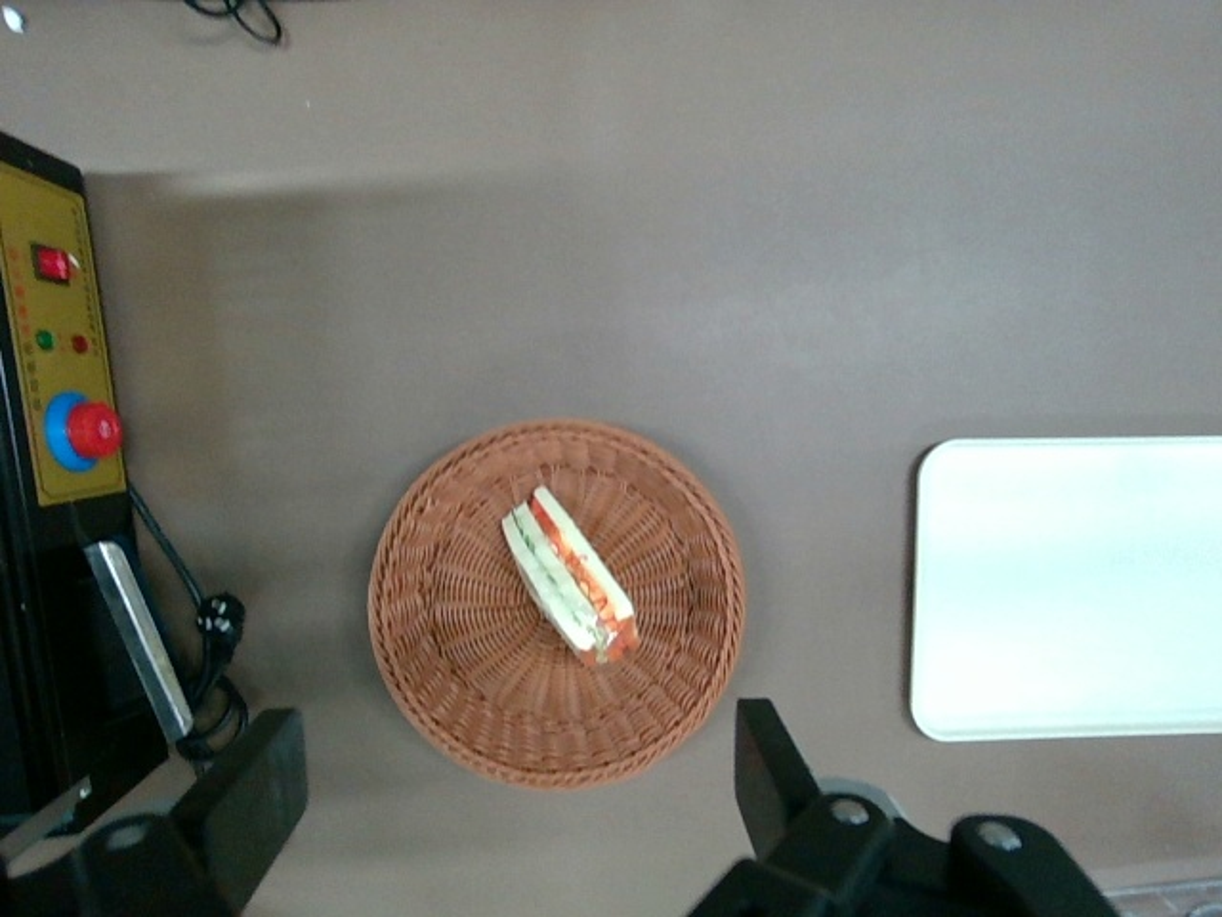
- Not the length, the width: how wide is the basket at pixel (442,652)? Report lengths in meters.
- approximately 0.293 m
